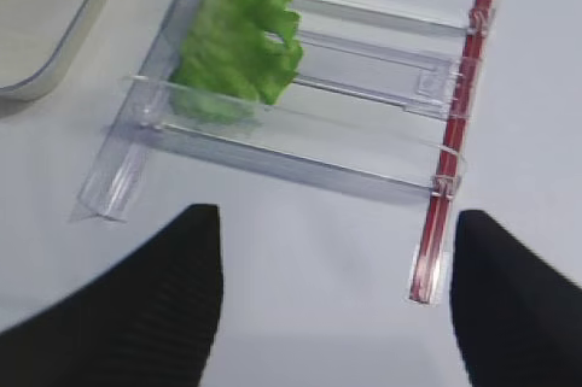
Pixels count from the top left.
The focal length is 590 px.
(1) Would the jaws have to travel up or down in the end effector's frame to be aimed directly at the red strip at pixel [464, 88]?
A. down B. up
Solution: A. down
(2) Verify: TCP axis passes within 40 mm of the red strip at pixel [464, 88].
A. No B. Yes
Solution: A. No
